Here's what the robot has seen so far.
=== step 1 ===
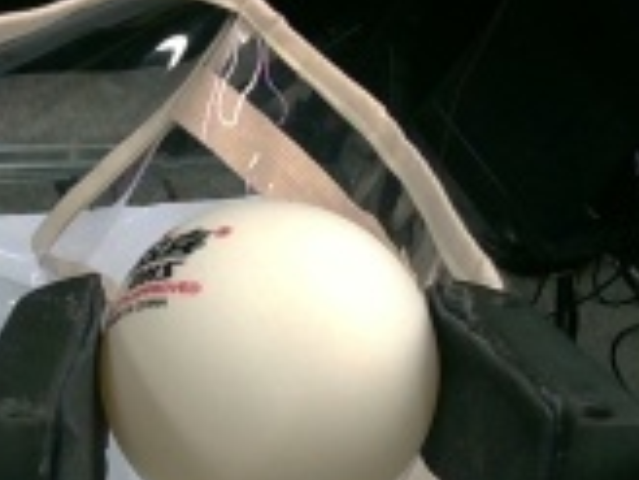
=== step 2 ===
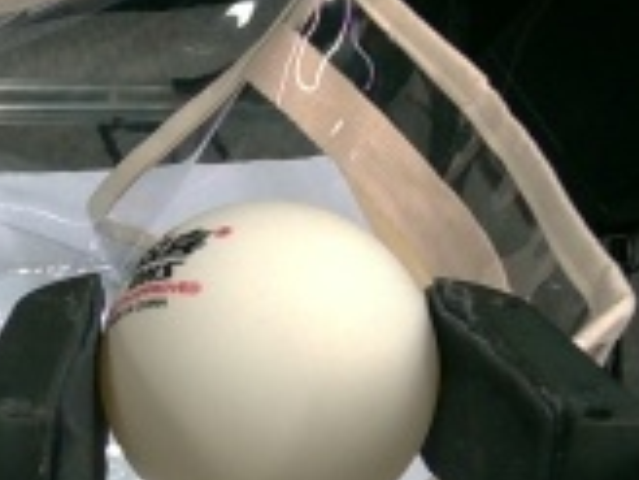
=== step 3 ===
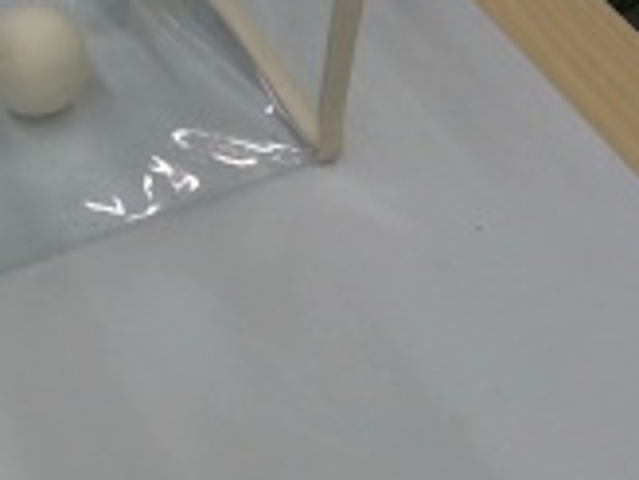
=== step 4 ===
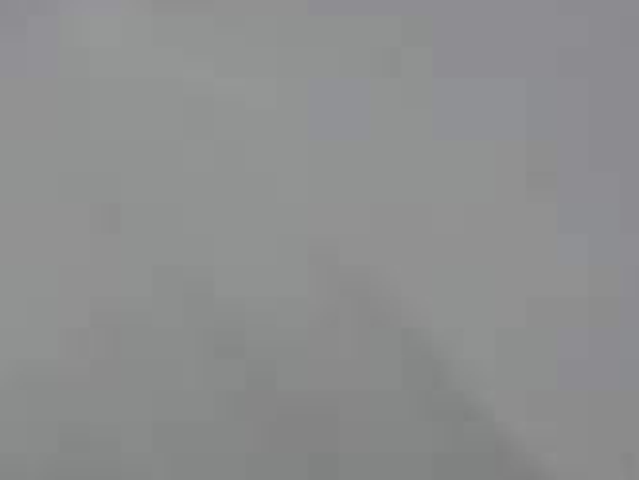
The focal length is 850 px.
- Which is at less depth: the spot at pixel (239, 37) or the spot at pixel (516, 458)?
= spot at pixel (516, 458)
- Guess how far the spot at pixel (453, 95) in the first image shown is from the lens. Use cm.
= 156.9
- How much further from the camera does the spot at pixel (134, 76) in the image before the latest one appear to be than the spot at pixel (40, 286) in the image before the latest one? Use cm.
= 6.8
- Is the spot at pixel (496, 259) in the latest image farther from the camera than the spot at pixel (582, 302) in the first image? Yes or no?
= no
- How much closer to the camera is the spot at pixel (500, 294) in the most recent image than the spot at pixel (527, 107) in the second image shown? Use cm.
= 136.1
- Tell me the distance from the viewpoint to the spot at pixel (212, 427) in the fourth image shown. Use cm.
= 20.5
